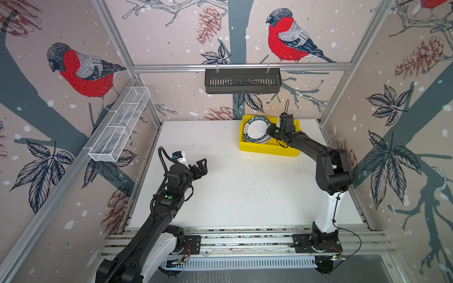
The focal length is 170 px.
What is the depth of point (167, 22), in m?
0.828
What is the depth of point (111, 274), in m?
0.381
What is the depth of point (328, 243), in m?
0.680
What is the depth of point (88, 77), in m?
0.704
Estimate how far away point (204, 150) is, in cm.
108.7
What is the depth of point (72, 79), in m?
0.626
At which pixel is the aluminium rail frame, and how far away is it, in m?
(256, 242), 0.761 m
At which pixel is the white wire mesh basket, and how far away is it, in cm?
(111, 142), 73.3 cm
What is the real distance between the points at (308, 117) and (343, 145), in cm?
32.4
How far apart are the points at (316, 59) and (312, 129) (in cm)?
47.0
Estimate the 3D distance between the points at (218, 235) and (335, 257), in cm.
49.1
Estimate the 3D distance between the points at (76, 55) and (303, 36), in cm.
100.1
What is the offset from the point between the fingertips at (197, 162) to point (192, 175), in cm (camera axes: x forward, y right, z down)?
-11.2, -0.2, 3.7
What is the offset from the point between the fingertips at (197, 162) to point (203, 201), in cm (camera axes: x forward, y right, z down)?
5.0, 1.7, 21.1
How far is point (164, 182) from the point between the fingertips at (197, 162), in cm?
22.9
